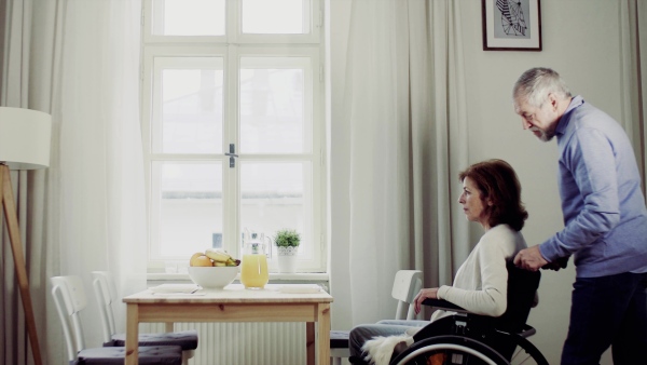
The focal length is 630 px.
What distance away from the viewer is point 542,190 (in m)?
3.25

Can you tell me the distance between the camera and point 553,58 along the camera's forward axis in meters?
3.31

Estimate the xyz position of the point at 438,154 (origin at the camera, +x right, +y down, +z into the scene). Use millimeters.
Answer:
(559, -134, 3084)

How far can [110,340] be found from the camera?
2.65 m

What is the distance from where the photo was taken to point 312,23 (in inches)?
140

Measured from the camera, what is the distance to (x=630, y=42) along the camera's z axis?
3.21 meters

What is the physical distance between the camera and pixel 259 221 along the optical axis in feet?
11.3

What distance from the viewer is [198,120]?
349 centimetres

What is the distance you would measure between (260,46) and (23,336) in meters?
1.89

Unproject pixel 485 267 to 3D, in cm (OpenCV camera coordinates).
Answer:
(48, 25, 188)

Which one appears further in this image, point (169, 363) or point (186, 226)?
point (186, 226)

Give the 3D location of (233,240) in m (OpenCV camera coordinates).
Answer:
(-0.48, 0.31, 3.38)

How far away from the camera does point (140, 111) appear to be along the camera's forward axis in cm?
344

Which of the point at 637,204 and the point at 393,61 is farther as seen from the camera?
the point at 393,61

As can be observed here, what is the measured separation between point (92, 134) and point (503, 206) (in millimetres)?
2050

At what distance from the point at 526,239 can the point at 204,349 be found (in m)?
1.71

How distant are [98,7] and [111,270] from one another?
1.31m

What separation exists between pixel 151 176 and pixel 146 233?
39 cm

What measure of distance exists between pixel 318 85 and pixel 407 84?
55 cm

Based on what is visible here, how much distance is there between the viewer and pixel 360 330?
225 cm
